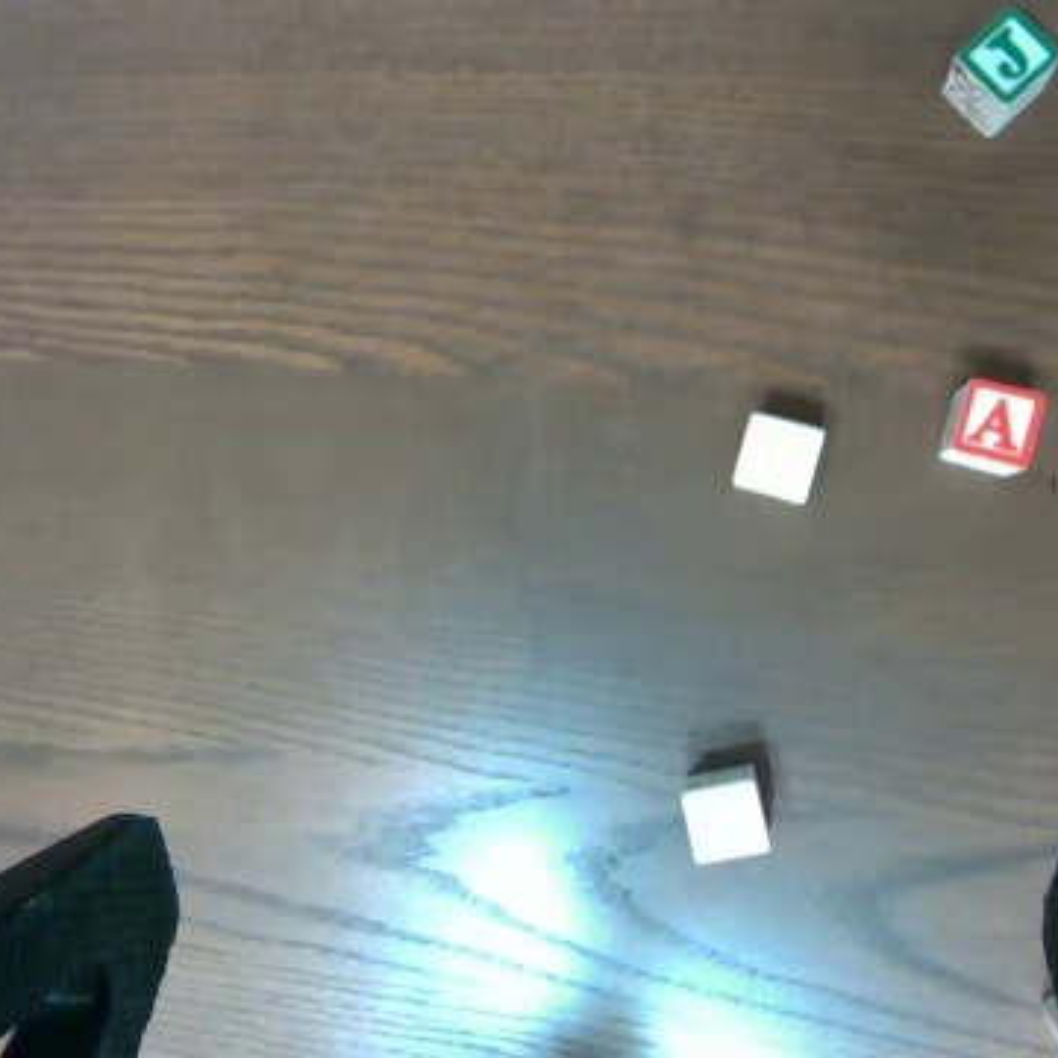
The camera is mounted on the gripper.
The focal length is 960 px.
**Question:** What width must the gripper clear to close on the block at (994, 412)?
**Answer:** Approx. 33 mm

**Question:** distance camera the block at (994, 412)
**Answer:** Approx. 370 mm

